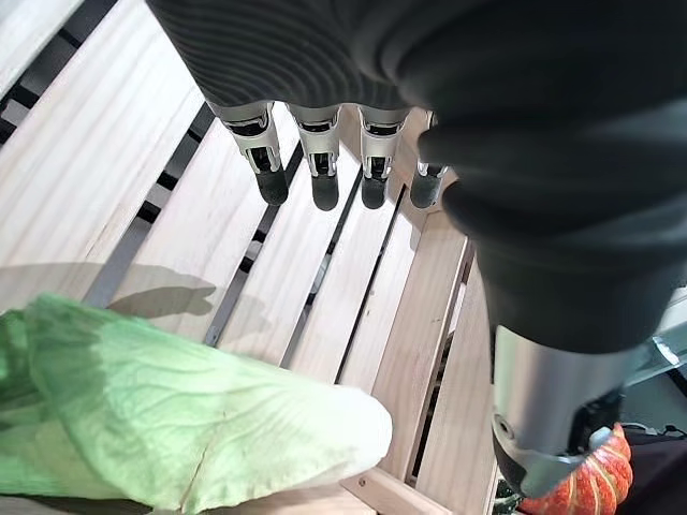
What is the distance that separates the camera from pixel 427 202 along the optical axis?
168 millimetres

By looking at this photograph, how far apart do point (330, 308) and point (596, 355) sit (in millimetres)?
284

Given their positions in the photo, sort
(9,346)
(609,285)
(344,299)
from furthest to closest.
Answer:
(344,299) → (9,346) → (609,285)

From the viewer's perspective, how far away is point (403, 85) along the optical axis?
0.206ft

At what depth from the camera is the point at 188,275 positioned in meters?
0.24

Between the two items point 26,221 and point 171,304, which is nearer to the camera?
point 26,221

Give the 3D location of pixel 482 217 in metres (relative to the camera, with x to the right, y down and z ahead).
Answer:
(0.026, -0.012, 0.065)

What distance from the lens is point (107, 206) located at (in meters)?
0.20

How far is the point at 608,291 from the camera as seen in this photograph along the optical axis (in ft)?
0.21

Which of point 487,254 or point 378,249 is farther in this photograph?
point 378,249

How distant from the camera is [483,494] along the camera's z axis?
29.8 cm

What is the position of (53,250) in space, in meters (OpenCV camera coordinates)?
(-0.163, -0.015, 0.184)

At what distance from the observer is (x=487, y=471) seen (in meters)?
0.30

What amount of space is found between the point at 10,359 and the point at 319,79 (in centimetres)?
16.1

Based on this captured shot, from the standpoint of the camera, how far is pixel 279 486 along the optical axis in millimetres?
199

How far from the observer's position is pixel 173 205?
0.23 m

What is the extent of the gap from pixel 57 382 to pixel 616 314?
182 mm

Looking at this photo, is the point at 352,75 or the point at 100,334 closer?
the point at 352,75

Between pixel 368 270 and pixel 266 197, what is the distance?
9.46 inches

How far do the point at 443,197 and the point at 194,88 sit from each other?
0.754 feet

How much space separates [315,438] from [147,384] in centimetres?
11.5

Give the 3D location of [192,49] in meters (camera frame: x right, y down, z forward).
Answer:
(-0.035, -0.050, 0.074)

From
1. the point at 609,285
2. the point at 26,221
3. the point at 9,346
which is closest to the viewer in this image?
the point at 609,285
